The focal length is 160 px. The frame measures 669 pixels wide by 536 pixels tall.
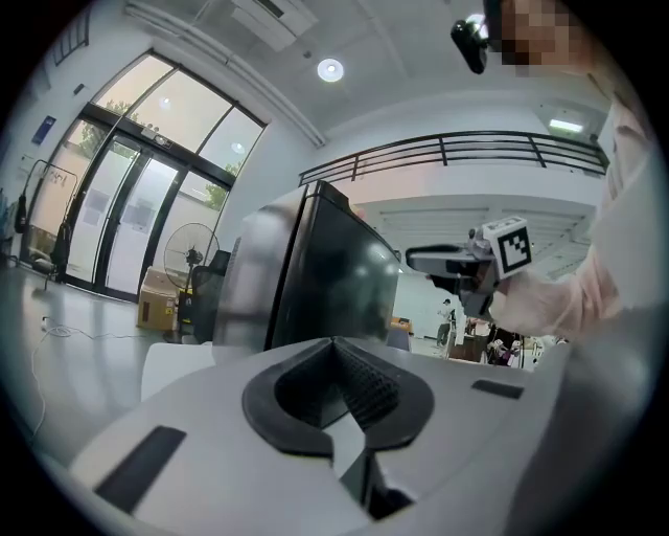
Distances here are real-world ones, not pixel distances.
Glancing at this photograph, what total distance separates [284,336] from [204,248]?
2.315m

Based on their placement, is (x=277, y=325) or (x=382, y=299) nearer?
(x=277, y=325)

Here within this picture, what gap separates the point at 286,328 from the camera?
21.6cm

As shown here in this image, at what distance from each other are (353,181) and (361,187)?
0.270 m

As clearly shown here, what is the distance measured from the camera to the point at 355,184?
104.34 inches

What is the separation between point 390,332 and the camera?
1.404 meters

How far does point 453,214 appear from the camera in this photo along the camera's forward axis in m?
2.330

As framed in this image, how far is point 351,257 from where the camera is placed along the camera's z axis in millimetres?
307

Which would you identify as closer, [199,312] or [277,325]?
[277,325]

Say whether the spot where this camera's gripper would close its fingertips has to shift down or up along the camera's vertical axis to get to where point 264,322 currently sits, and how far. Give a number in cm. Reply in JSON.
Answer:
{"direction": "down", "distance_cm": 4.5}

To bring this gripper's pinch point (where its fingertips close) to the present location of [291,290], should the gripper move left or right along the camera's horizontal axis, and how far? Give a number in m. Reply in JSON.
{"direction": "left", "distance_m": 0.070}

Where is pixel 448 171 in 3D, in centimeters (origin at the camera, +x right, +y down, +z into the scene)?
(162.0, -129.2, 173.4)

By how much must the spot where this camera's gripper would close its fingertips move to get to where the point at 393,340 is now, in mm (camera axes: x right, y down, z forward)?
(549, 667, 1215)

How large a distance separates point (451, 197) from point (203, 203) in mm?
4073

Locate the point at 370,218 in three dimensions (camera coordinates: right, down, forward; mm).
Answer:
(739, -898, 3036)

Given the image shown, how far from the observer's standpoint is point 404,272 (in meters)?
6.613

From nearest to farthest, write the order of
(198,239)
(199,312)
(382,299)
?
(382,299), (199,312), (198,239)

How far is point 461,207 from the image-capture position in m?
2.098

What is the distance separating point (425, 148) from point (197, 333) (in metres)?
3.715

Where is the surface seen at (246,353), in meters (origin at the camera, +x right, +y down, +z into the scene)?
(-0.171, 0.176, 0.261)

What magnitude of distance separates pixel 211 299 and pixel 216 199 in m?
2.684

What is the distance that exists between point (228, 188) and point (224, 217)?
0.644m

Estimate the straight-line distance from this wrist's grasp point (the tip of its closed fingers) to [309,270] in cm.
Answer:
14.0

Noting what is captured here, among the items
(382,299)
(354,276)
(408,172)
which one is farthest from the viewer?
(408,172)

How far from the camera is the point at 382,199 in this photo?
223.0cm

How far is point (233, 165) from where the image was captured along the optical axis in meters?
2.727
